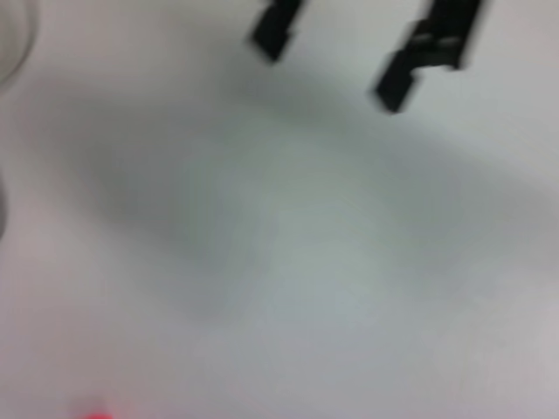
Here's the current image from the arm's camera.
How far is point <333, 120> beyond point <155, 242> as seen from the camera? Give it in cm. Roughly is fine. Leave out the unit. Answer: 7
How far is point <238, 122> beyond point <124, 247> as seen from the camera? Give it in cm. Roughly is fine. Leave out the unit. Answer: 5
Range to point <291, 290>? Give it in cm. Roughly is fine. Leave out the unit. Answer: 30
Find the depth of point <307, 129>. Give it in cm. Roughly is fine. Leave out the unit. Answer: 35
